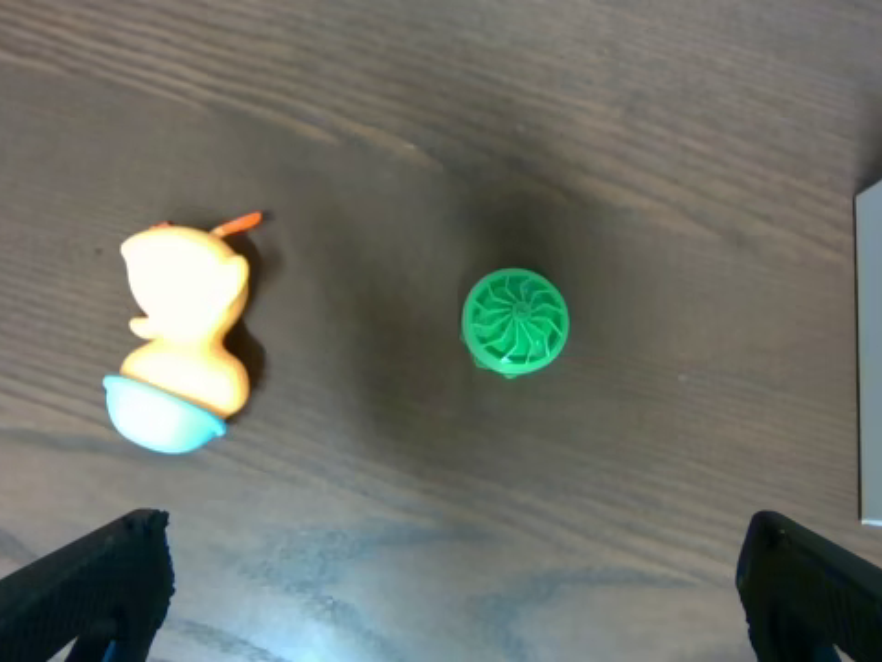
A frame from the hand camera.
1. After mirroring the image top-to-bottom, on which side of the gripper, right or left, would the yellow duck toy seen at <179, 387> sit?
left
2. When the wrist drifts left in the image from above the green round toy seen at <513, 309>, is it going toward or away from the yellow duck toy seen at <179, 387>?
toward
